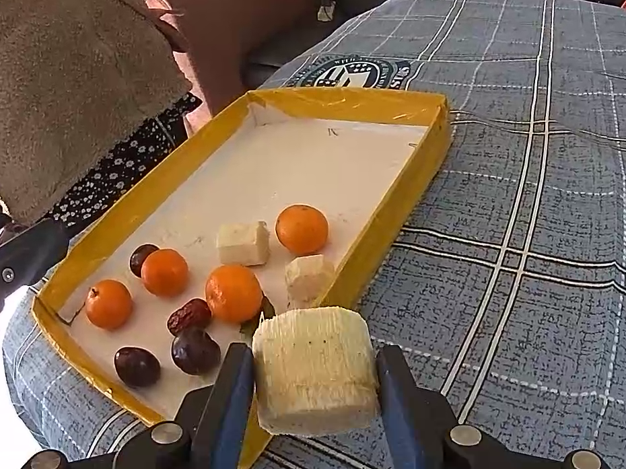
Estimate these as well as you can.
[request] To set a sponge in the opposite half of the image from the red date, should the robot put it in the right or left half?
[reply] Right
[request] One statement says the red date is right of the image centre; another says it is left. Which should be rejected, the first or the second?
[reply] The first
[request] Suppose a lens blur is added that grows stronger with distance from the camera. Which of the pale ridged sugarcane chunk or the red date would be more blurred?
[reply] The red date
